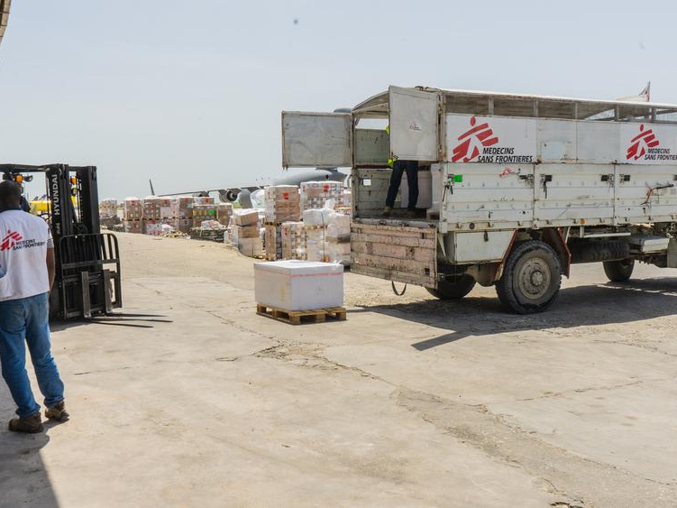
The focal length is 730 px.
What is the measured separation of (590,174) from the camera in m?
10.9

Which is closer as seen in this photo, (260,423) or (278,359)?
(260,423)

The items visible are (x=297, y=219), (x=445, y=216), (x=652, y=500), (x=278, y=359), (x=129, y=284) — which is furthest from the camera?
(x=297, y=219)

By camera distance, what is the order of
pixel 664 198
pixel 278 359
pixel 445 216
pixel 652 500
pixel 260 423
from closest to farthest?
pixel 652 500 → pixel 260 423 → pixel 278 359 → pixel 445 216 → pixel 664 198

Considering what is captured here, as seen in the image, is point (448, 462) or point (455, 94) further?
point (455, 94)

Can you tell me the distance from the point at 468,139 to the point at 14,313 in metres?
6.38

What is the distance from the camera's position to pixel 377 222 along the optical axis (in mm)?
10841

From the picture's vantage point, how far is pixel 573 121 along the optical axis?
10.6 m

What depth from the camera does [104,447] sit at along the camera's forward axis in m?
4.88

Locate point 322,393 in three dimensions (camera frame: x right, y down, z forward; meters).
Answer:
(-0.14, 1.20, 6.29)

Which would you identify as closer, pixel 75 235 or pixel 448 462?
pixel 448 462

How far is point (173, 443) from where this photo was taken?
4.98 meters

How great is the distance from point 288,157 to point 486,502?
24.7 feet

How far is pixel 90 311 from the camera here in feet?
32.9

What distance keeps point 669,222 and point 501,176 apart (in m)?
3.97

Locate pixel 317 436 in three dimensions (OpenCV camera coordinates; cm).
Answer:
(-15, 128, 517)

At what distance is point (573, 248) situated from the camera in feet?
38.0

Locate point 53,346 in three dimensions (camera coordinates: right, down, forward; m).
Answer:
(-3.25, 1.05, 8.31)

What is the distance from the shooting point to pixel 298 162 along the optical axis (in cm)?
1105

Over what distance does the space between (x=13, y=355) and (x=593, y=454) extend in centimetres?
404

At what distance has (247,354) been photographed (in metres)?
7.87

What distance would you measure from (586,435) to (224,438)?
2.58 m

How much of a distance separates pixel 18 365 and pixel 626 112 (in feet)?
31.5
